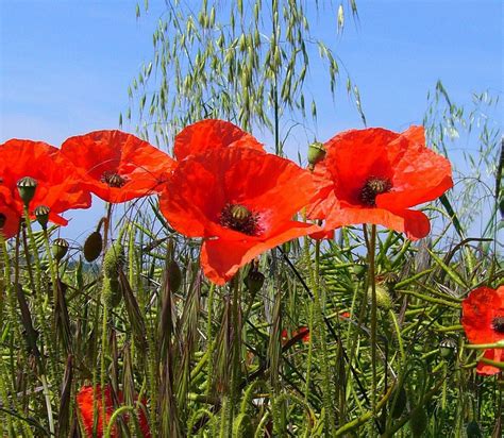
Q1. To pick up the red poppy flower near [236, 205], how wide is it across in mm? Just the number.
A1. 73

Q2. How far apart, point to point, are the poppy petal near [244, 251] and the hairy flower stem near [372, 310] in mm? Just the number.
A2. 112

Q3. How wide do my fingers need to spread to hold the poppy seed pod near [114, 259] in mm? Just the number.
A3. 11

